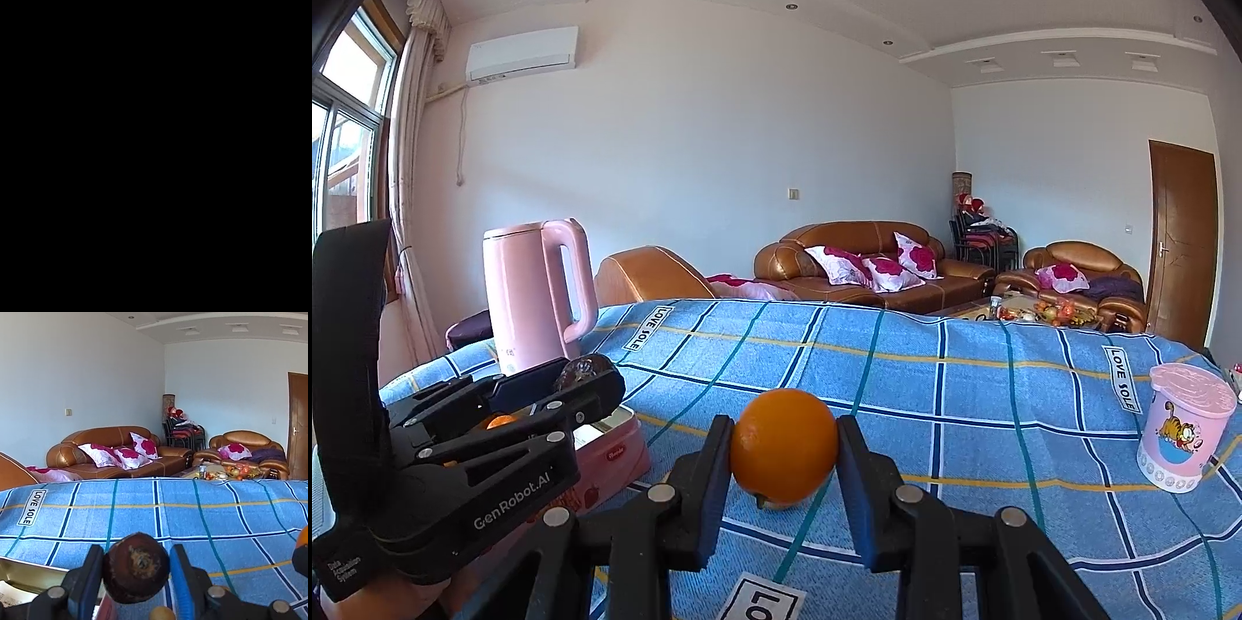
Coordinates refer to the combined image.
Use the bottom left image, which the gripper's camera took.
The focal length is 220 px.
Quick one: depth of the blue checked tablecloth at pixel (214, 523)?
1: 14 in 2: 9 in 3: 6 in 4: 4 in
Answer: 1
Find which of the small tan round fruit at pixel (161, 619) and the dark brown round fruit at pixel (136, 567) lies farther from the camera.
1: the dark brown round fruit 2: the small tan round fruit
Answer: 2
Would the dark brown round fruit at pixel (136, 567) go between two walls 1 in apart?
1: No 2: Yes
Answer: 1
